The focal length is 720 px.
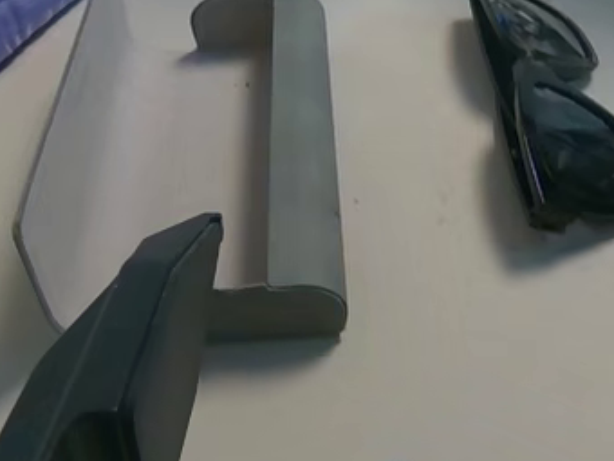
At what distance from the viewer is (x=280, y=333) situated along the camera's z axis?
0.222 m

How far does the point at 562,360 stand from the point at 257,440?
0.094 metres

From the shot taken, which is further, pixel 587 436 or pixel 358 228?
pixel 358 228

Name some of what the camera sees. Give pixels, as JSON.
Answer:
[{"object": "grey glasses case", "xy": [268, 158]}]

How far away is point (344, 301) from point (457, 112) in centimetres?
11.6

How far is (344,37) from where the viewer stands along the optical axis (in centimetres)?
32.9

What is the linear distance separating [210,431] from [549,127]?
15.8cm

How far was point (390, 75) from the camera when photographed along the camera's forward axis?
30.9 cm

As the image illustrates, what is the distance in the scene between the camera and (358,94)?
0.301m

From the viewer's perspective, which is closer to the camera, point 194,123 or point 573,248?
point 573,248

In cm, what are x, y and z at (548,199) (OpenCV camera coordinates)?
(8.1, -1.0, 23.3)

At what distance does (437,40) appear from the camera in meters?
0.324

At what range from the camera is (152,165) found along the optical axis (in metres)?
0.281

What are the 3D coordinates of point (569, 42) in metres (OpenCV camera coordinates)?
(0.115, -0.082, 0.301)

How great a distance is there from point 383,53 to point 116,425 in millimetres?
265

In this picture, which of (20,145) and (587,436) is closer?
(587,436)

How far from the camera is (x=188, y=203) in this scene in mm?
265

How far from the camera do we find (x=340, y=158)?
277 mm
